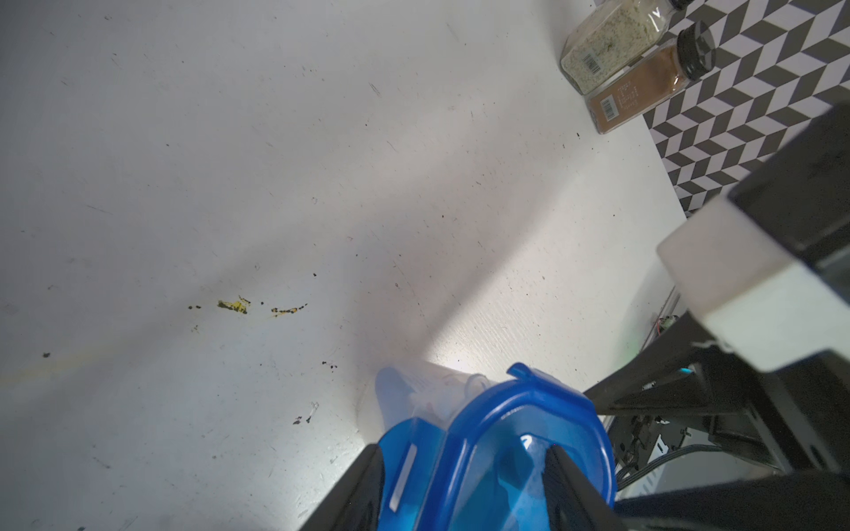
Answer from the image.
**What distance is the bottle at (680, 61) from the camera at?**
approx. 27.5 cm

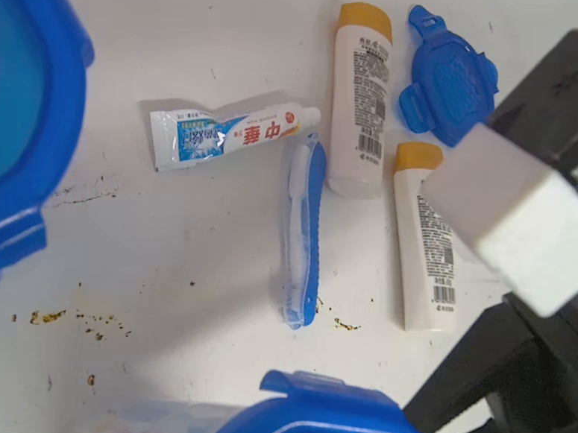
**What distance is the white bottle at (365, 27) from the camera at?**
approx. 32.2 cm

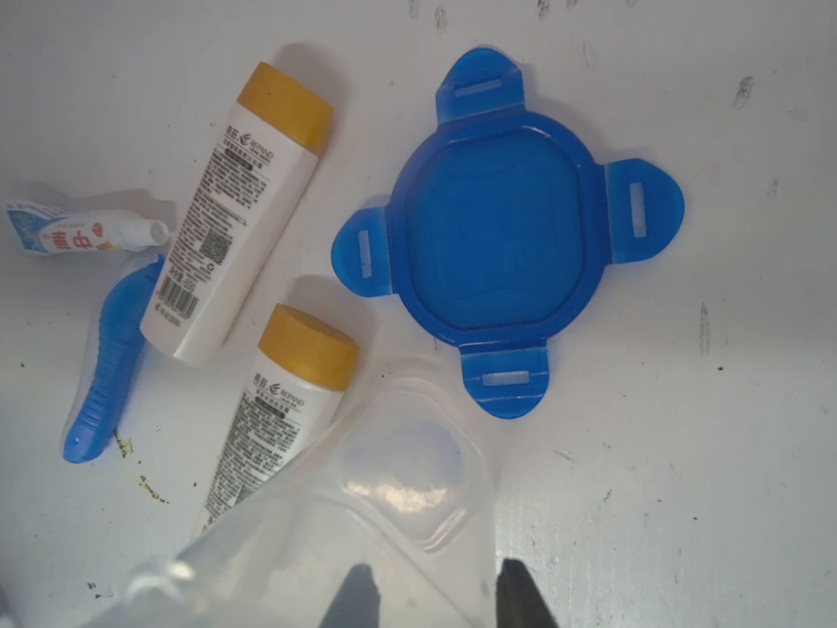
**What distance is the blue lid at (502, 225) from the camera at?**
approx. 16.9 cm

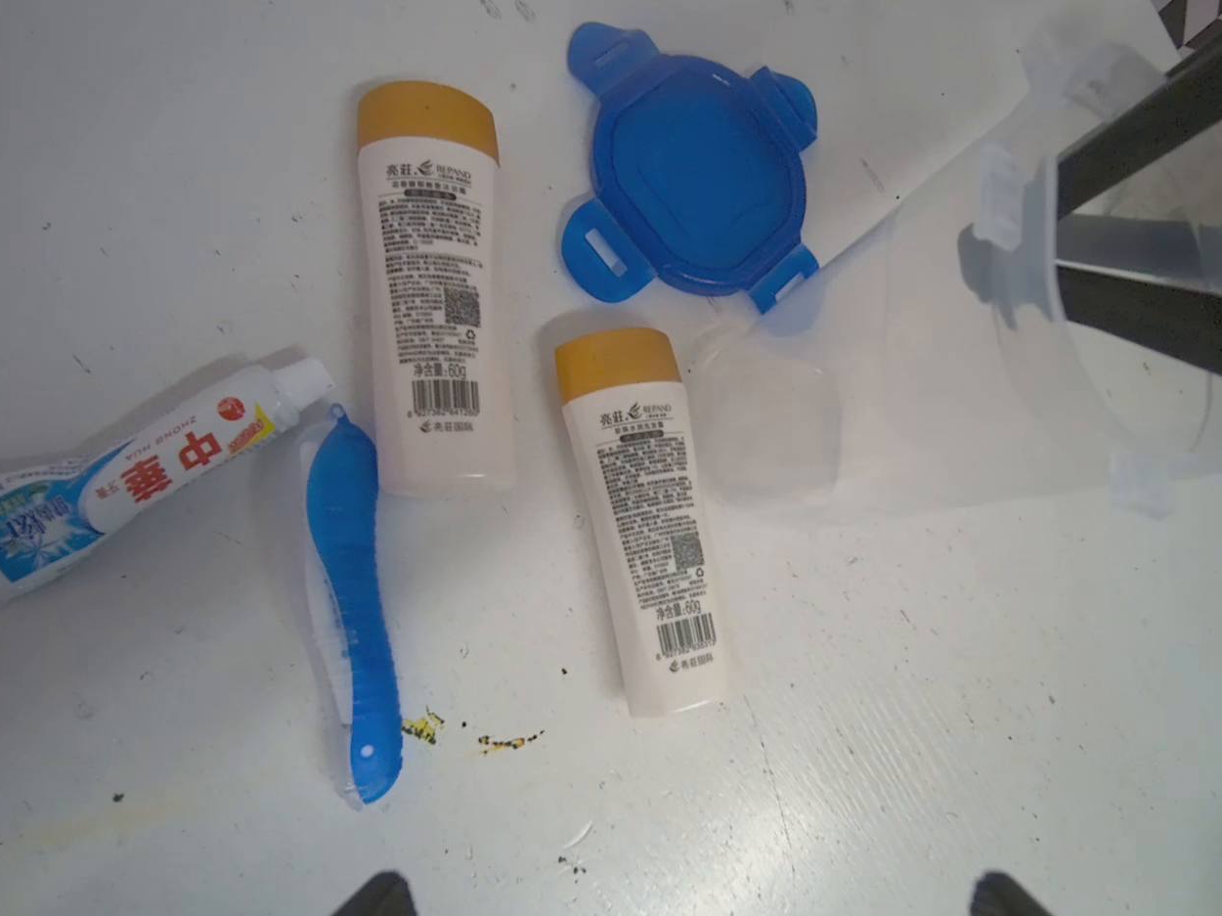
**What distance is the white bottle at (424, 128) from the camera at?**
approx. 20.1 cm

